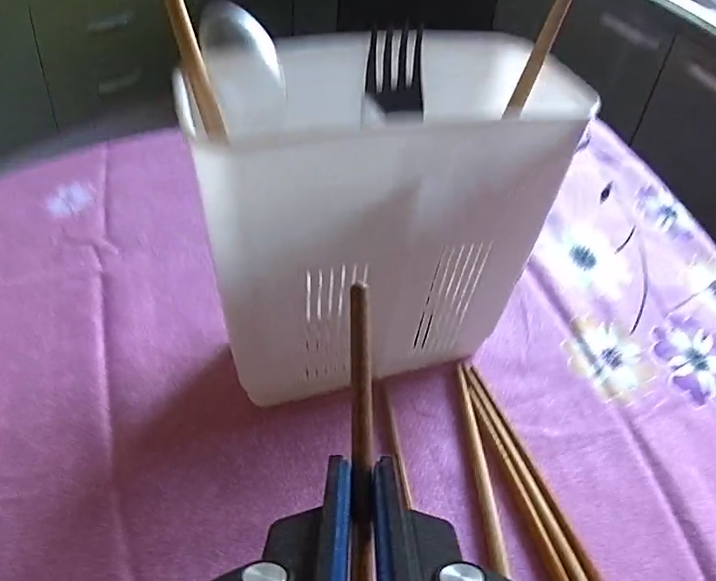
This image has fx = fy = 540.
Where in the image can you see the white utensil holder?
column 382, row 225

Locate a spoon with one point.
column 243, row 51

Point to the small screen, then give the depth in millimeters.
small screen not visible

